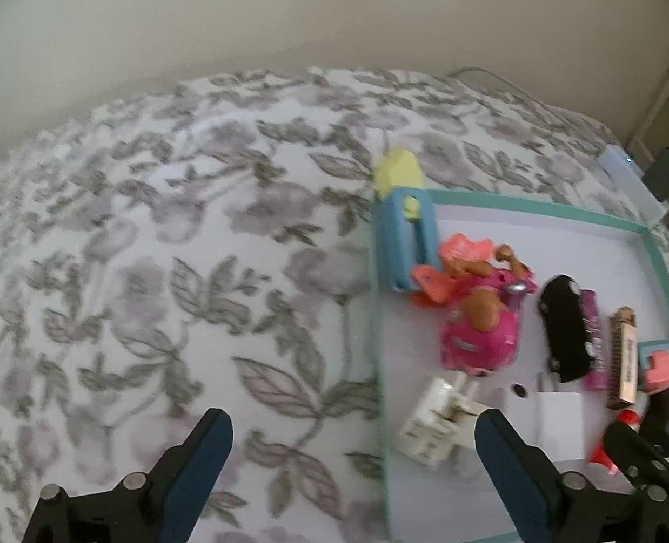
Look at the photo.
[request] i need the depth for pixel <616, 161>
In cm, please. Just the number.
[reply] 29.5
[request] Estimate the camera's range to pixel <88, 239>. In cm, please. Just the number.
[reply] 26.5
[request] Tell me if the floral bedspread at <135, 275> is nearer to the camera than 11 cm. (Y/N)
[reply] N.
